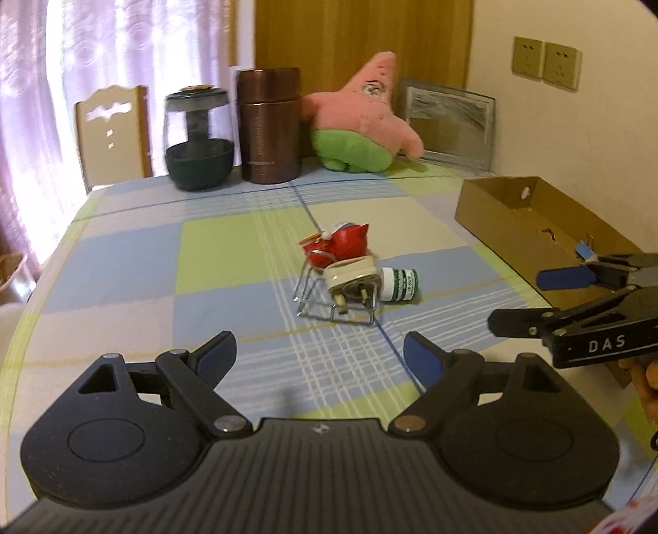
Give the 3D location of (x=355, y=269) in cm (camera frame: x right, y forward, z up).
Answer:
(3.0, 26.8, -0.8)

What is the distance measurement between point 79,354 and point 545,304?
48.0cm

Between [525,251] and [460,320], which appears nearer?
[460,320]

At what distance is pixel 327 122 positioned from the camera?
0.484 metres

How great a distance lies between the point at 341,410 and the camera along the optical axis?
19.7 centimetres

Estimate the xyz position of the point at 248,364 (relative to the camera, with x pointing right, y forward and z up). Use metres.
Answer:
(-0.056, 0.224, -0.080)

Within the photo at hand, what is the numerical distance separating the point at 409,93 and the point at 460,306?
0.489 meters

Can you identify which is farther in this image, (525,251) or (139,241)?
(139,241)

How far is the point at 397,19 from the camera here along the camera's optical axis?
1.549 feet

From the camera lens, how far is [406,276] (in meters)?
0.271

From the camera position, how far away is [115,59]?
2.839ft

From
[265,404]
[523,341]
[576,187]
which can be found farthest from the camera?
[576,187]

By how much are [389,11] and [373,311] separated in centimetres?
58.6

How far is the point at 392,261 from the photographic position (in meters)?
0.336

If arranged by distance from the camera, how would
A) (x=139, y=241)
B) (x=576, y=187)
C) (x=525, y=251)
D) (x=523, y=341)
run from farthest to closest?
(x=576, y=187) > (x=139, y=241) > (x=525, y=251) > (x=523, y=341)

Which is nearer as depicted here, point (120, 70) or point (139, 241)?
point (139, 241)

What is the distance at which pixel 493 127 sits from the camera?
1.800ft

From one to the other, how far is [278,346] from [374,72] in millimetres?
499

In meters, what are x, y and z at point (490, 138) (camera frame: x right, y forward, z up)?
(0.368, 0.555, 0.265)

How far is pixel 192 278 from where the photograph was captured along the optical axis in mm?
300

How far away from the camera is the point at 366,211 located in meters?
0.428

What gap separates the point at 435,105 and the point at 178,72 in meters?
1.091

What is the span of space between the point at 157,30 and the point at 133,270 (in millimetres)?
1257
